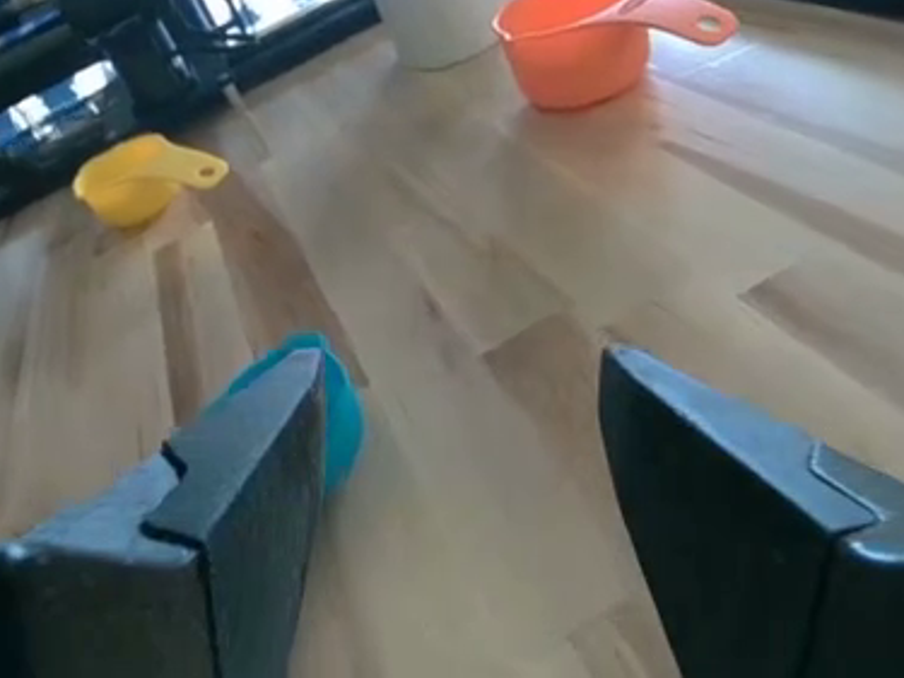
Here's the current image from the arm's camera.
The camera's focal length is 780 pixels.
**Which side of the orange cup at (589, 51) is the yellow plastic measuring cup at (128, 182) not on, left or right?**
right

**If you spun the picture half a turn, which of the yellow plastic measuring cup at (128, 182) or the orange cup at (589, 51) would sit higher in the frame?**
the yellow plastic measuring cup

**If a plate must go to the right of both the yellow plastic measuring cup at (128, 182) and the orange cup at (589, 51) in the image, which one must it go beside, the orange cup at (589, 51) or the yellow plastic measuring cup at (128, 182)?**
the orange cup

